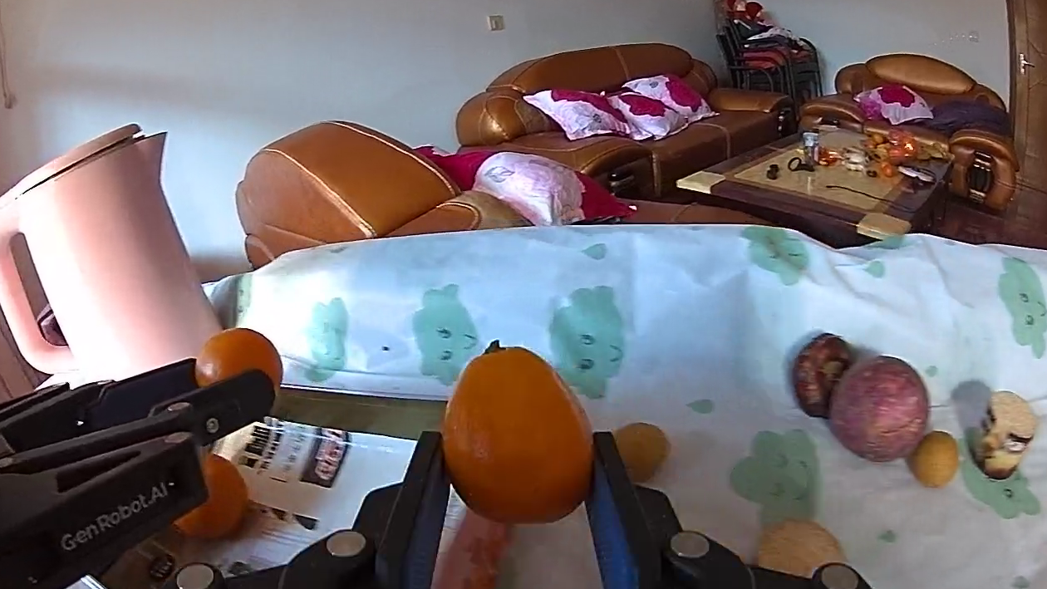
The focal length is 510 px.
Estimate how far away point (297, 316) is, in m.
0.359
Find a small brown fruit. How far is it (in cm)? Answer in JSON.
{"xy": [641, 446], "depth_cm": 21.5}
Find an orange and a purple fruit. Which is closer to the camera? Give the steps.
Orange: pixel (517, 439), depth ≈ 10.3 cm
Purple fruit: pixel (882, 404), depth ≈ 17.3 cm
Depths: 10.3 < 17.3
Closer to the camera: orange
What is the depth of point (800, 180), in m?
1.439
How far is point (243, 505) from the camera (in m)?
0.219
